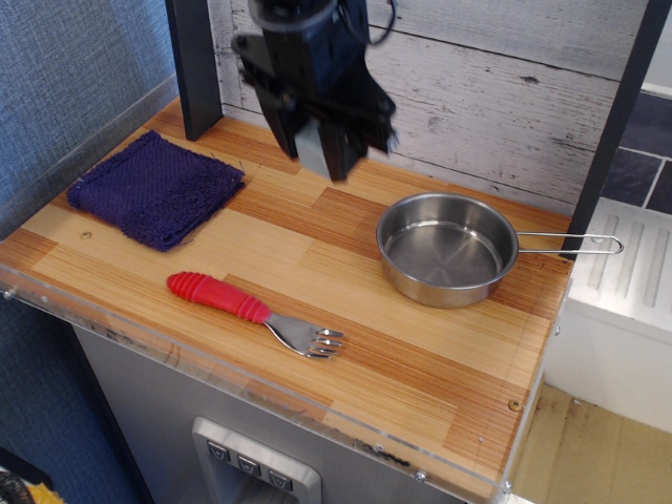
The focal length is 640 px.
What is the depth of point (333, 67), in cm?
31.1
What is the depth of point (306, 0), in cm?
26.7
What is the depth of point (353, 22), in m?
0.31
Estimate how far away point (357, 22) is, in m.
0.31
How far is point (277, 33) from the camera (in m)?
0.28
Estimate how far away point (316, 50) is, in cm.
29.3
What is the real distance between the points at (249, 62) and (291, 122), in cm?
3.9
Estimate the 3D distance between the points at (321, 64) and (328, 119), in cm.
3.3
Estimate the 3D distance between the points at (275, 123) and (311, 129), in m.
0.03
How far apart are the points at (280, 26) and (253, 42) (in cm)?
6.9
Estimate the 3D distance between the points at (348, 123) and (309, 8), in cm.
6.4
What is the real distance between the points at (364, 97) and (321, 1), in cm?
5.0
